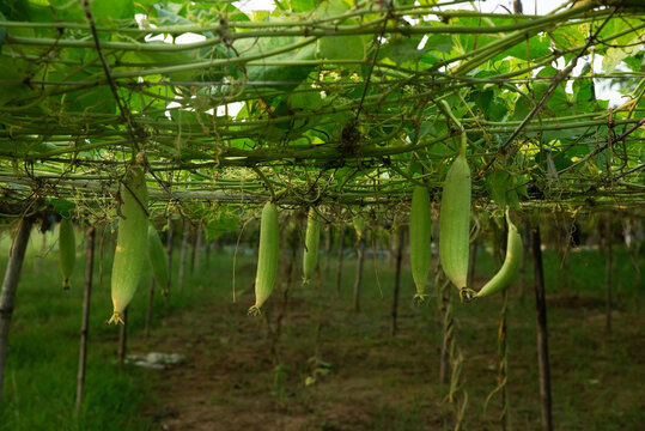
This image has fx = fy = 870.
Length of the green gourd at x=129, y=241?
Approx. 0.32 m.

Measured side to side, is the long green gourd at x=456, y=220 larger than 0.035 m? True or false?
True.

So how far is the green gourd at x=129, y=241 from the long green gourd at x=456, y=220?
Approx. 0.66 m.

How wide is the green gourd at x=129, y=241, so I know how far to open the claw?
Approx. 0.06 m.

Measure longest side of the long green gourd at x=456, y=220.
Approx. 0.37 m.

